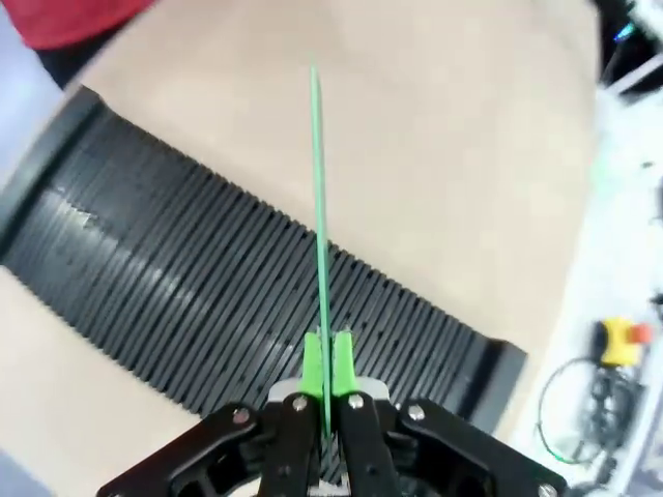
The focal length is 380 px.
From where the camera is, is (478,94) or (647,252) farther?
(647,252)

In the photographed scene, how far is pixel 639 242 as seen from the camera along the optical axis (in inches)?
24.61

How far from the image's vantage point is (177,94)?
33.2cm

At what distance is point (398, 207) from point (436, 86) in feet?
0.557

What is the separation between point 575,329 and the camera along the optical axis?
21.61 inches

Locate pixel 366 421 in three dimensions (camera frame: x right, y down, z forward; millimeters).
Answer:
(10, 46, 97)

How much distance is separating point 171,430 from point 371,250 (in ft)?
0.770

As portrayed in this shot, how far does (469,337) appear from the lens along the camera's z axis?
316 millimetres

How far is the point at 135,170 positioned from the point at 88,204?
51 mm

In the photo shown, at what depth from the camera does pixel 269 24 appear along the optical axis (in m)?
0.372

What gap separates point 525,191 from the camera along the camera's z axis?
0.395m

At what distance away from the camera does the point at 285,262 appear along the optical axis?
0.299m

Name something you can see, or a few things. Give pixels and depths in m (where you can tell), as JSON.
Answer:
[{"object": "rack", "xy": [188, 281], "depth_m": 0.279}, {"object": "PCB", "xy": [318, 207]}]

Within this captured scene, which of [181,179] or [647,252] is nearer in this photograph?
[181,179]

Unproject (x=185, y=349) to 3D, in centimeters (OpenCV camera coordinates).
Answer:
(-11.2, 7.4, 27.0)

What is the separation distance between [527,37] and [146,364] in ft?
2.174

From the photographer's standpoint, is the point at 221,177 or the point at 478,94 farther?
the point at 478,94

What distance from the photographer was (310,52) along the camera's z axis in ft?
1.225
